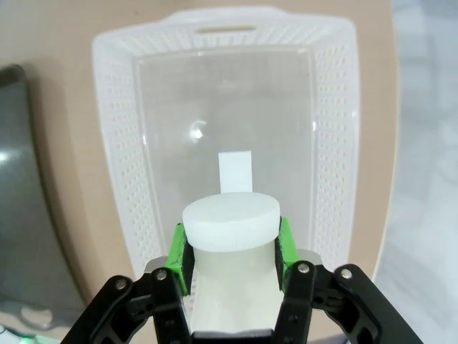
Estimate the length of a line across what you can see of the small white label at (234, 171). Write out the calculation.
Actual size ≈ 3.5 cm
Opposite edges: (219, 172), (251, 171)
Apparent size = √((251 - 219)² + (172 - 171)²) = 32 px
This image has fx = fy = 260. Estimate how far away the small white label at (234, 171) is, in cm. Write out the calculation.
Depth = focal length × actual size / apparent size = 260 × 3.5 / 32 = 28.4 cm
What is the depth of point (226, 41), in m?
0.222
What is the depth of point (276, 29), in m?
0.194
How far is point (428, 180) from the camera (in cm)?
85.9
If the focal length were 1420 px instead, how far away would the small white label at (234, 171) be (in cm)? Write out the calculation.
Depth = focal length × actual size / apparent size = 1420 × 3.5 / 32 = 155.3 cm
